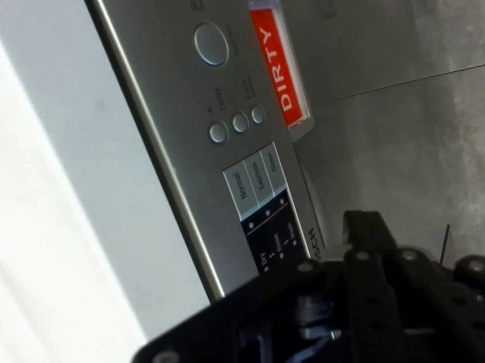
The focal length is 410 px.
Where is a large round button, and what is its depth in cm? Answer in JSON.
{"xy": [211, 44], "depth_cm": 20.6}
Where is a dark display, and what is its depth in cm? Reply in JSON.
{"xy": [274, 235], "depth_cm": 23.9}
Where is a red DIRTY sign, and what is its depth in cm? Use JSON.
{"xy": [279, 68], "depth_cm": 27.3}
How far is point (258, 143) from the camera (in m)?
0.230
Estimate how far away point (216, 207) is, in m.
0.204
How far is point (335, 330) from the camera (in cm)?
12.7
